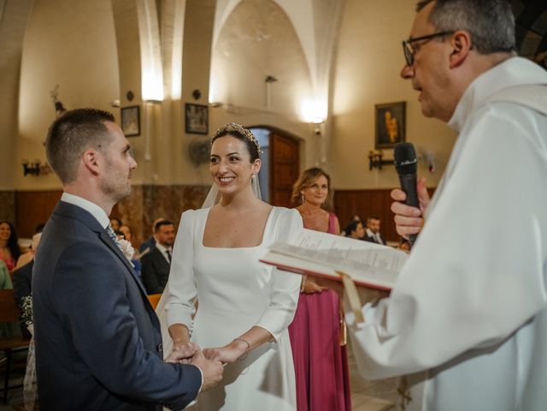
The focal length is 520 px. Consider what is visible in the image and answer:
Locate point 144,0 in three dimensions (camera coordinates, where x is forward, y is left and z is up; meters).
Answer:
(9.84, 2.41, 3.84)

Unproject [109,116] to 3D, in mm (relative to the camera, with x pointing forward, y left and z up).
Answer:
(1872, 584, 319)

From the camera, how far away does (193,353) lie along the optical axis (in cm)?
196

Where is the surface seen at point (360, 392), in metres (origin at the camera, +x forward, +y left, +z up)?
(5.01, -0.83, -1.78)

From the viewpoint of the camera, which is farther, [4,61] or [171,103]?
[171,103]

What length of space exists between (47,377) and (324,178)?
3.45 m

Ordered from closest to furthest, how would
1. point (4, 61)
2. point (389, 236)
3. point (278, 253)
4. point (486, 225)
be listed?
point (486, 225)
point (278, 253)
point (4, 61)
point (389, 236)

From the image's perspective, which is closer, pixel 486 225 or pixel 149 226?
pixel 486 225

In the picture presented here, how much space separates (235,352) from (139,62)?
29.6 ft

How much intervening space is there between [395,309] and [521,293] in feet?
0.86

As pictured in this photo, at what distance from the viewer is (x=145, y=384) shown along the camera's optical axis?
159 centimetres

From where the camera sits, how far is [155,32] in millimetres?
10070

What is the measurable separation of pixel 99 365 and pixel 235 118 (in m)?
11.0

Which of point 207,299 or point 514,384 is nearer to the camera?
point 514,384

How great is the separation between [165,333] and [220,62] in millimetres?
10074

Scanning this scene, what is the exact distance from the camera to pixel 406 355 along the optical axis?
1.16m

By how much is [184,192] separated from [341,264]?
31.0 ft

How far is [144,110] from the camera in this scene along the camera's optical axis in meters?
10.2

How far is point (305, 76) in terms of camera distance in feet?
46.0

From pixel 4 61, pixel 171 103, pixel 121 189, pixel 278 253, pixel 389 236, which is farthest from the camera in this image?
pixel 389 236

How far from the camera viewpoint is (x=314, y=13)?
45.0 feet

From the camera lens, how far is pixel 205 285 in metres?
2.44

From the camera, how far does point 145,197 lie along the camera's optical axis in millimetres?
10102
